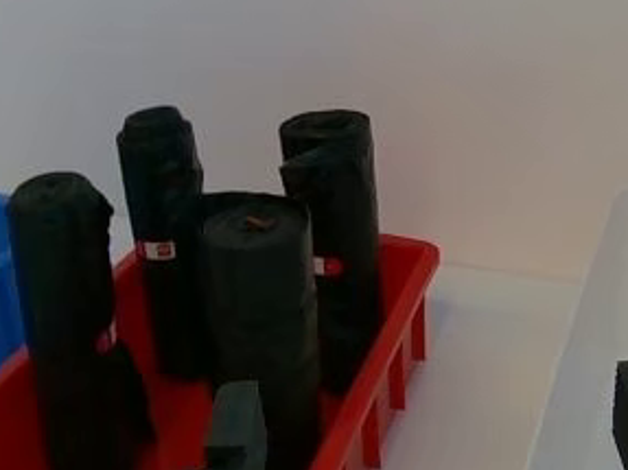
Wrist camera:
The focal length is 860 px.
what is distance of point (163,318) to the camera
Answer in inches. Leave out the unit.
20.1
Tell me which of point (40,309) and point (556,33) sits nearer to the lens.
point (40,309)
I'm trying to figure out if point (49,156) or point (213,51) is closer to the camera. Which?
point (213,51)
Tell me the distance between point (449,254) and point (556,33). Answer in inches. Leave out the unit.
7.3
Camera-to-point (79,49) range (inches)? Leave out the unit.
26.1
